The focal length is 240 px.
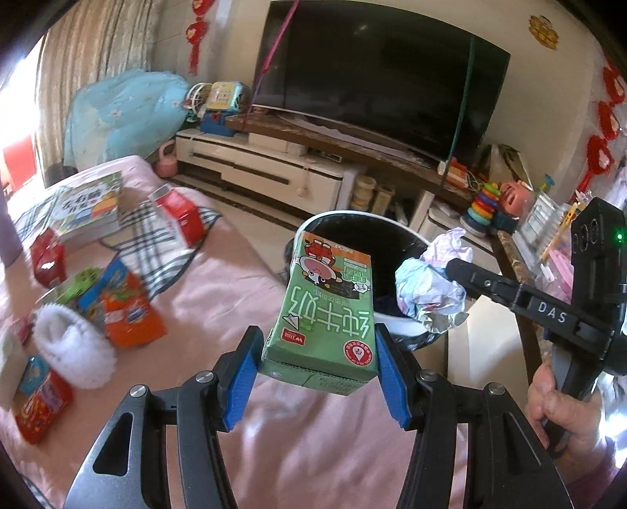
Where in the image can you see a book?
[86,204]

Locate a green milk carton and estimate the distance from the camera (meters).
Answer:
(325, 309), 0.111 meters

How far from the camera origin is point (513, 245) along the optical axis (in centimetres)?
59.7

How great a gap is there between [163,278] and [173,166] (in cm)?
151.5

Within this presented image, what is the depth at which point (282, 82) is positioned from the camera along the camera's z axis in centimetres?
100.7

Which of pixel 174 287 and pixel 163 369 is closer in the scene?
pixel 163 369

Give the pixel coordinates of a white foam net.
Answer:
(75, 345)

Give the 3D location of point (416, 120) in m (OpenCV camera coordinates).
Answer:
(0.447, -0.670, 0.873)

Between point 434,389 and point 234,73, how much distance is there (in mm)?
1825

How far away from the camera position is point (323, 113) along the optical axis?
104.6cm

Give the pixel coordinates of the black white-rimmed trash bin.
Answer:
[314,223]

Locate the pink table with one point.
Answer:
(220, 274)

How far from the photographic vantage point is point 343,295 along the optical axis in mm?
121

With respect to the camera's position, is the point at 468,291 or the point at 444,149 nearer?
the point at 468,291

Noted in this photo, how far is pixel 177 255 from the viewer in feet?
0.824

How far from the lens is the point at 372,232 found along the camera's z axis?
359mm

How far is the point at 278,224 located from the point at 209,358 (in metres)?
1.048

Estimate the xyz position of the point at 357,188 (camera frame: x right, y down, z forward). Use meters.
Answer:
(0.181, -0.362, 1.043)

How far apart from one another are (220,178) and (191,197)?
109.9 cm

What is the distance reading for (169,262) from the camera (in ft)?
0.784

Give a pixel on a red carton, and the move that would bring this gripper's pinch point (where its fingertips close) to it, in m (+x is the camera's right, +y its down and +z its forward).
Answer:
(176,215), offset (-0.156, -0.094, 0.103)

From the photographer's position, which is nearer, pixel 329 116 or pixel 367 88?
pixel 367 88

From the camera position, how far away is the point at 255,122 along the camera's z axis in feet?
3.404
